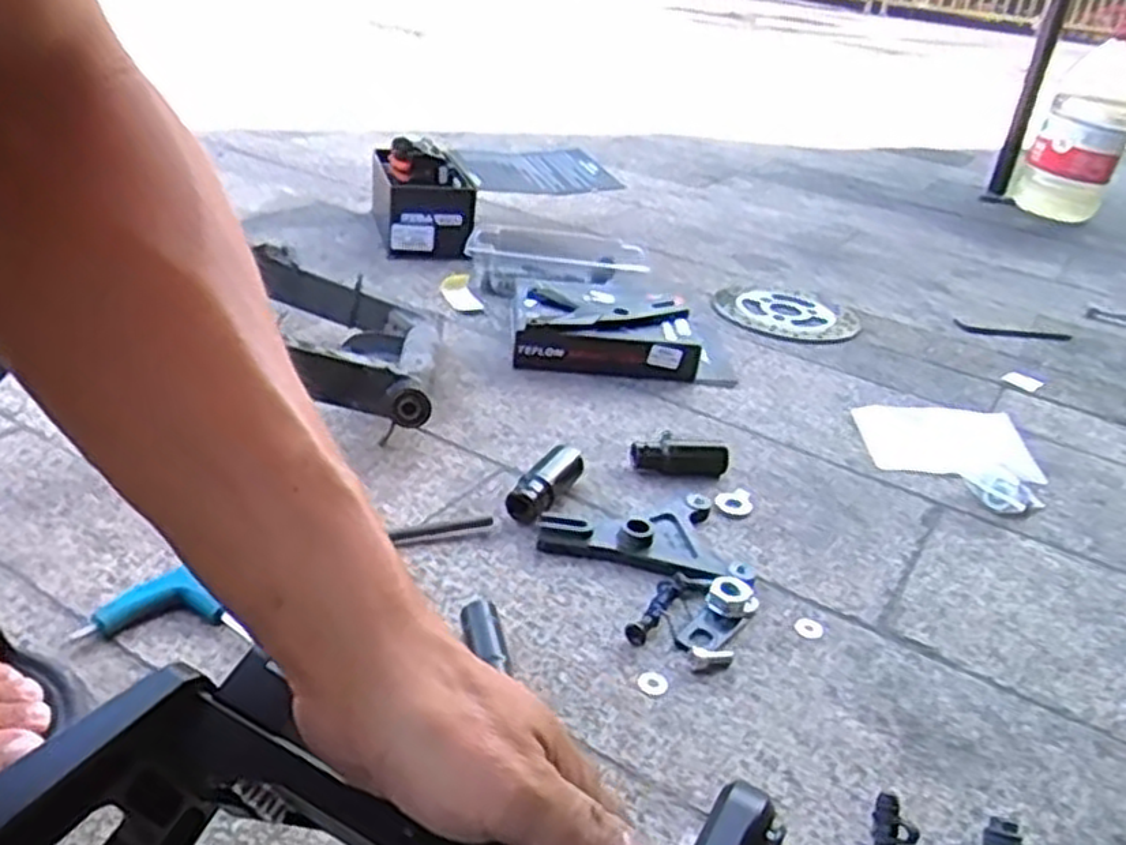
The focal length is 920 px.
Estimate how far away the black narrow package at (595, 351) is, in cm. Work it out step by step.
Opposite edges: (514, 340), (701, 355)
Real size ≈ 17.9 cm
Apparent size = √((701 − 514)² + (355 − 340)²) = 188 px
Distance = focal length × real size / apparent size = 920 × 17.9 / 188 = 87.6 cm
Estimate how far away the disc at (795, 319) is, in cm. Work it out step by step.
Opposite edges: (710, 303), (861, 329)
Real size ≈ 18.0 cm
Apparent size = √((861 − 710)² + (329 − 303)²) = 153 px
Distance = focal length × real size / apparent size = 920 × 18.0 / 153 = 108.2 cm
